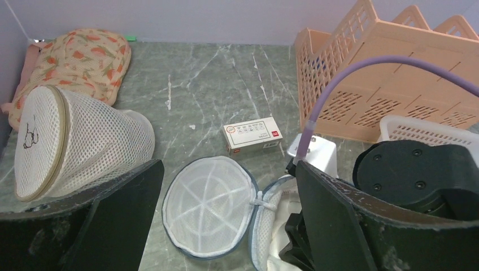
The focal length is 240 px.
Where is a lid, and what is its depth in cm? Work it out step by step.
Pixel: (208, 203)
Opposite edges: (185, 253), (232, 160)
Size in pixels = sqrt((232 - 185)^2 + (253 - 160)^2) = 104 px
True size: about 15.6 cm
Depth = focal length * true size / size in pixels = 240 * 15.6 / 104 = 36.0 cm
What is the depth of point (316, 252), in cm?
11.3
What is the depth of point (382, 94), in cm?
43.7
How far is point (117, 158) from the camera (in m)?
0.353
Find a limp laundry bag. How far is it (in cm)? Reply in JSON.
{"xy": [85, 141], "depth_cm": 32.3}
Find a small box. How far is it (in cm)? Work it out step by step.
Pixel: (253, 135)
Opposite edges: (226, 140), (279, 130)
Size in pixels = sqrt((279 - 226)^2 + (140 - 130)^2) = 54 px
True size: about 11.1 cm
Depth = focal length * true size / size in pixels = 240 * 11.1 / 54 = 49.3 cm
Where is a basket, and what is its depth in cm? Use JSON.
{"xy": [388, 88], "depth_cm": 42.3}
